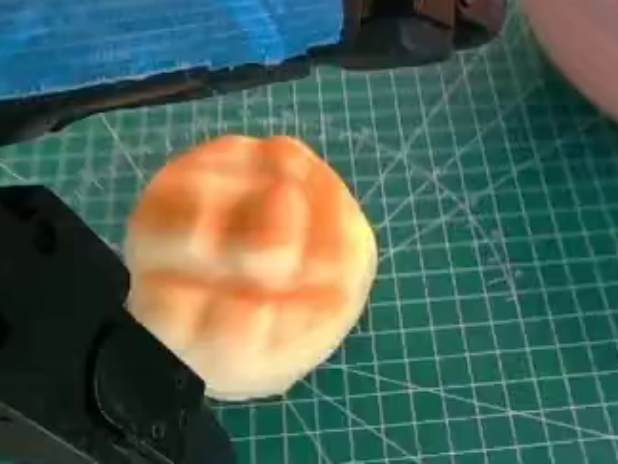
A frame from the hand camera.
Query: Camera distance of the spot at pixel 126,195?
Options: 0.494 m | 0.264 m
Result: 0.264 m
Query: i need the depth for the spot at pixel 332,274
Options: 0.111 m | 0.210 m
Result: 0.210 m
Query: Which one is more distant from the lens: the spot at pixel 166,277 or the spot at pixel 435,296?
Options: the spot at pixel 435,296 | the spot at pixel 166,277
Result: the spot at pixel 435,296
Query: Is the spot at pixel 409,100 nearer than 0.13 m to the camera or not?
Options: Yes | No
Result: No
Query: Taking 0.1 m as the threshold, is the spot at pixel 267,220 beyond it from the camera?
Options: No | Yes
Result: Yes
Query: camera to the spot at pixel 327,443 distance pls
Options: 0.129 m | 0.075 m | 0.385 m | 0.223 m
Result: 0.223 m
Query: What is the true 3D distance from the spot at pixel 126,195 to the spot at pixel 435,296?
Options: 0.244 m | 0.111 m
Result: 0.111 m
